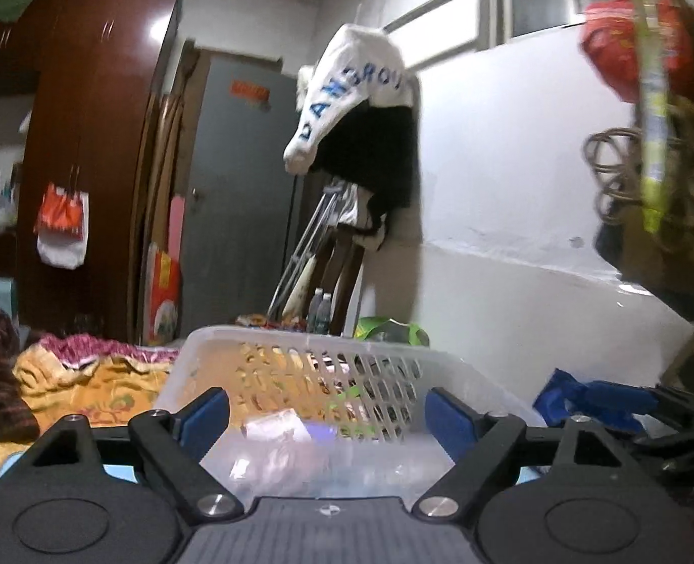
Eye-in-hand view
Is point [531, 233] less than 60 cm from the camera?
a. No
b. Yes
a
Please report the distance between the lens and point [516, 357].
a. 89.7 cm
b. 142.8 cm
a
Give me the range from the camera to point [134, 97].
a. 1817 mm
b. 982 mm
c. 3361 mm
a
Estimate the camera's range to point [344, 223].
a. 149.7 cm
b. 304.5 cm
a
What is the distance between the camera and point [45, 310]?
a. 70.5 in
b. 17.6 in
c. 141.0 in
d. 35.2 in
a
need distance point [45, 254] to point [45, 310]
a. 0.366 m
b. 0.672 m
a
